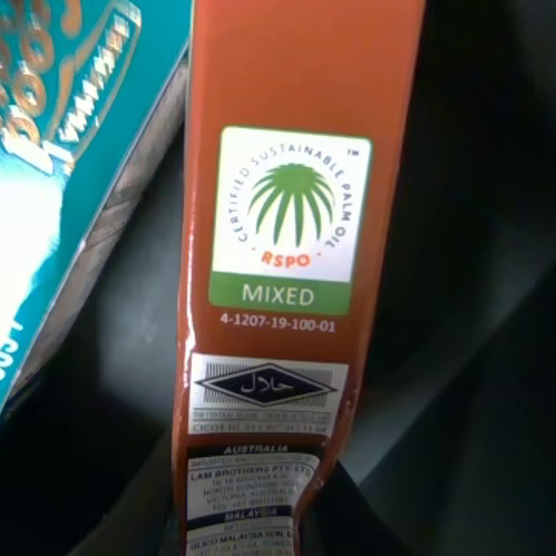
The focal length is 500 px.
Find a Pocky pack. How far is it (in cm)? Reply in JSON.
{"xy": [301, 77], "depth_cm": 5.5}
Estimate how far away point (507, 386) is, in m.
0.138
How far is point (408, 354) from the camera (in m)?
0.161
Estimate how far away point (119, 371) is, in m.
0.177
